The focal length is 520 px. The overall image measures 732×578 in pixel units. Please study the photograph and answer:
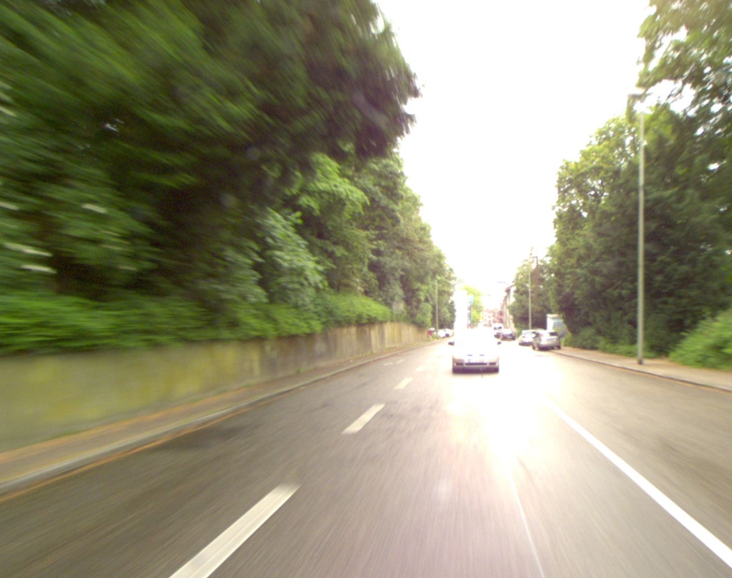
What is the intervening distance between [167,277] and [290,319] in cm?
678

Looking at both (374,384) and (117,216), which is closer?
(117,216)

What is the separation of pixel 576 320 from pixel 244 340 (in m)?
27.3

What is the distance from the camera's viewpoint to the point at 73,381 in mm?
9160

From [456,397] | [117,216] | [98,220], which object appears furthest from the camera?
[456,397]

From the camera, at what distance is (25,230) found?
32.4 ft

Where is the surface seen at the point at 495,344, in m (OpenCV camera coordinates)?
(5.01, 2.11, 19.14)

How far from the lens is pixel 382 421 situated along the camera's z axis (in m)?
9.58

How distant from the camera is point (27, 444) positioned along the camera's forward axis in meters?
8.14

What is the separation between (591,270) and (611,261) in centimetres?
396

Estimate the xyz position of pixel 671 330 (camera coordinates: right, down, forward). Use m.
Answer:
(12.85, 1.69, 19.84)

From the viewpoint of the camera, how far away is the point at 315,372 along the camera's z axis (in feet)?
68.1

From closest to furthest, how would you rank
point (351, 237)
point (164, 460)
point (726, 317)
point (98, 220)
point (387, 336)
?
1. point (164, 460)
2. point (98, 220)
3. point (726, 317)
4. point (351, 237)
5. point (387, 336)

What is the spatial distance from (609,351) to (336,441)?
23.5m

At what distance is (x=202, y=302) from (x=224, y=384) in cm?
212

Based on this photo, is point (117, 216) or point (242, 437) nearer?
point (242, 437)

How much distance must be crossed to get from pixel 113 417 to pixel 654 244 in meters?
19.2

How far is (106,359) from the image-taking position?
992 cm

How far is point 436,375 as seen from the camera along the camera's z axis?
60.0ft

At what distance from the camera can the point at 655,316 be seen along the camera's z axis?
20.6 m

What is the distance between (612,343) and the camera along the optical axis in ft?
87.9

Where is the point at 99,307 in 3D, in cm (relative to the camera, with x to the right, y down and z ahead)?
(-482, 42, 1090)
